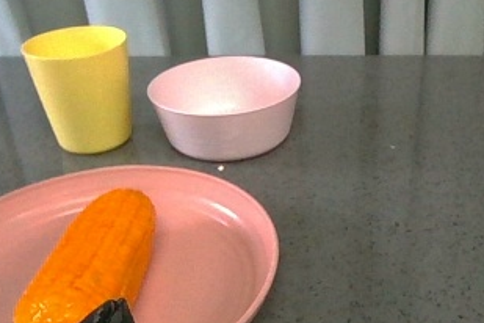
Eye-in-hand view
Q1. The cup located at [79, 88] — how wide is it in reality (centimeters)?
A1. The cup located at [79, 88]: about 6.8 centimeters.

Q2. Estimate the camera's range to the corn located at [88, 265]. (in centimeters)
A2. About 29.6 centimeters.

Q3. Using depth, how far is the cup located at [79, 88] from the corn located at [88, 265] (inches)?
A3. 8.1 inches

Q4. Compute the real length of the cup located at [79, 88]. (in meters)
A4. It measures roughly 0.105 meters.

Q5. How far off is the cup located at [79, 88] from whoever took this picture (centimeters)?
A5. That's 46.0 centimeters.

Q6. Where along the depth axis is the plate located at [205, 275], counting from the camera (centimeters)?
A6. 35.5 centimeters from the camera.

